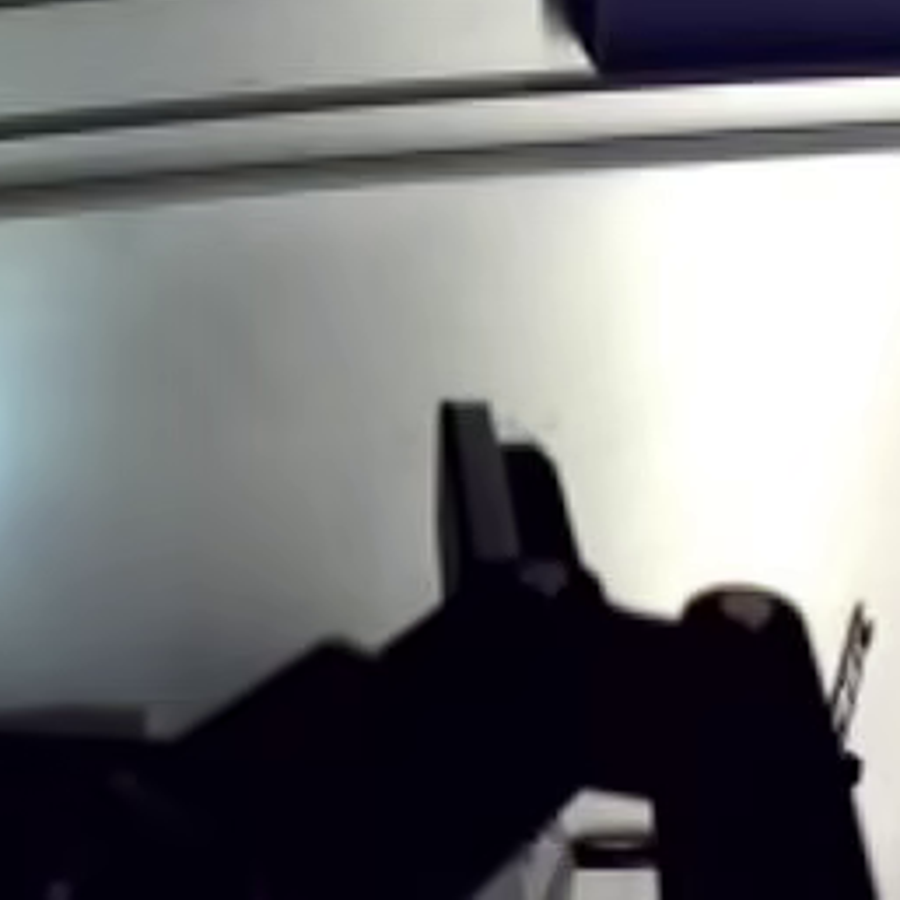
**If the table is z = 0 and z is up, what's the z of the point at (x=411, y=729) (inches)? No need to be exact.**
About 15 inches

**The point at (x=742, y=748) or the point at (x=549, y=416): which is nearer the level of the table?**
The point at (x=549, y=416)

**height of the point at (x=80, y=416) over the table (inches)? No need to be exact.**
About 0 inches

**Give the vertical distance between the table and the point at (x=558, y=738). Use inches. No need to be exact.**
About 14 inches

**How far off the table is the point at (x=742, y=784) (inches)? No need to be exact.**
About 15 inches

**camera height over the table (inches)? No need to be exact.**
About 18 inches

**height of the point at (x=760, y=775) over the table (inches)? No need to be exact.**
About 15 inches

